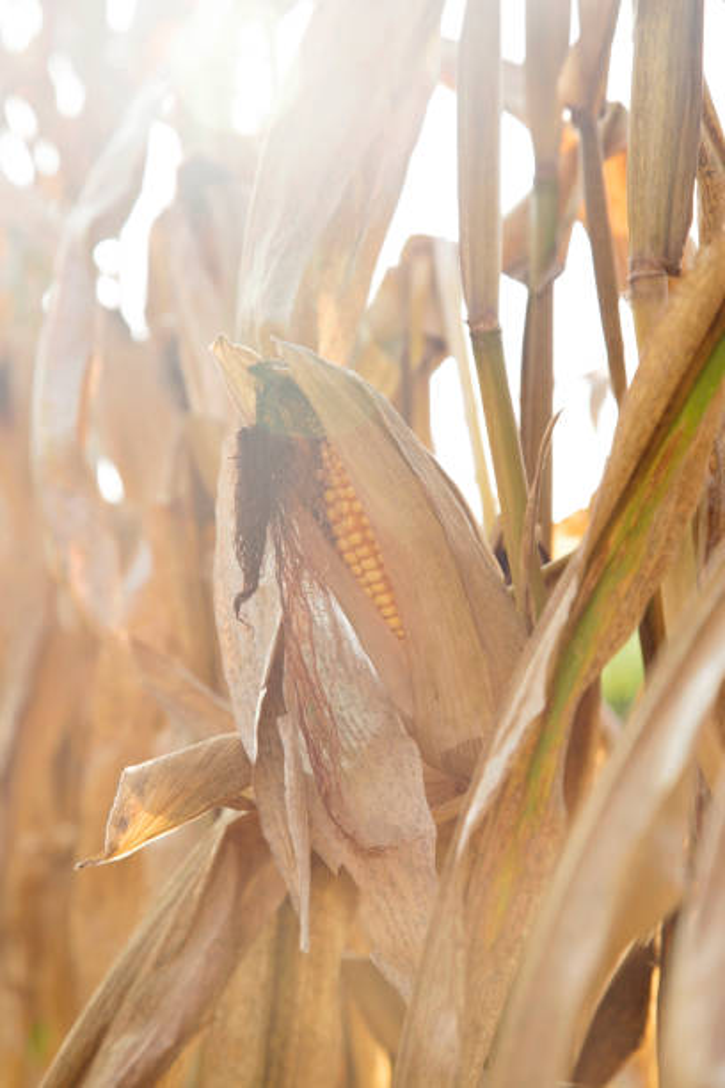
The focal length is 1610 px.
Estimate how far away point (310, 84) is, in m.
0.74
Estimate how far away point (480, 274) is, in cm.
68.7
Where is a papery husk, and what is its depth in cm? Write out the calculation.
Location: (422, 559)
Edge pixels: (311, 352), (489, 740)
Apparent size = √((489 - 311)² + (740 - 352)²) = 427 px
Actual size ≈ 17.8 cm
Distance = focal length × actual size / apparent size = 1610 × 17.8 / 427 = 67.1 cm
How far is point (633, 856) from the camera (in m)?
0.48
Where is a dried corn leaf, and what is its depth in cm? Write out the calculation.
Location: (70, 376)
Edge pixels: (80, 605), (144, 93)
Apparent size = √((144 - 80)² + (605 - 93)²) = 516 px
Actual size ≈ 32.6 cm
Distance = focal length × actual size / apparent size = 1610 × 32.6 / 516 = 101.7 cm
